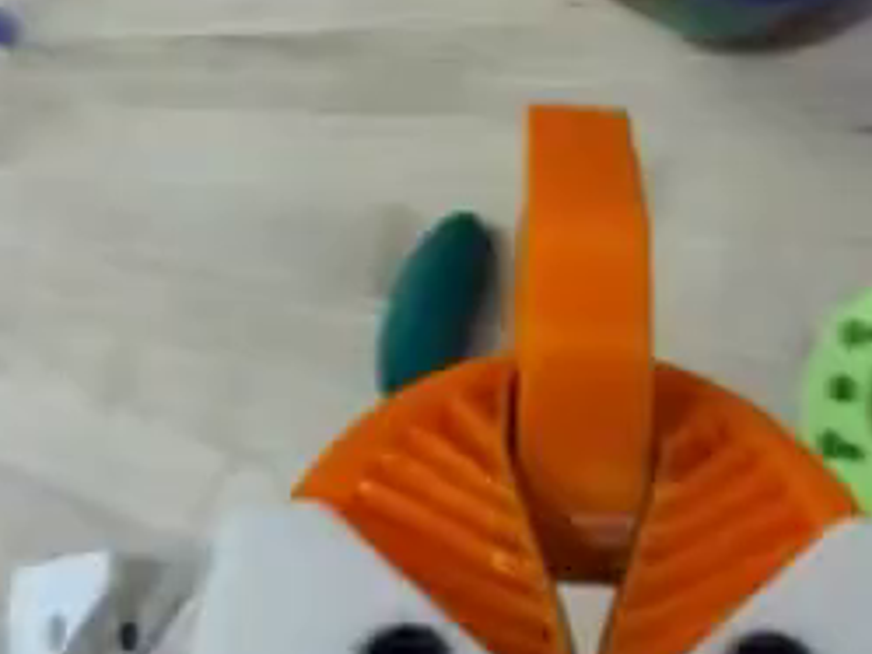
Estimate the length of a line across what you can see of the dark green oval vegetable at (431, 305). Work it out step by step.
Real span ≈ 3.8 cm
Endpoints: (394, 294), (477, 319)
Span in the image = √((477 − 394)² + (319 − 294)²) = 87 px
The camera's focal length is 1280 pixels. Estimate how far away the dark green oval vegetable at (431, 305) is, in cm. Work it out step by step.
Distance from the camera = focal length × real span ÷ span in the image = 1280 × 3.8 ÷ 87 = 55.9 cm
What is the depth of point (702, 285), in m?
0.493
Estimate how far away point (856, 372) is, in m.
0.422
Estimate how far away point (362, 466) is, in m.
0.165
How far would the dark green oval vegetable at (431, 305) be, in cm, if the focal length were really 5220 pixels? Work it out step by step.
Distance from the camera = focal length × real span ÷ span in the image = 5220 × 3.8 ÷ 87 = 228.0 cm
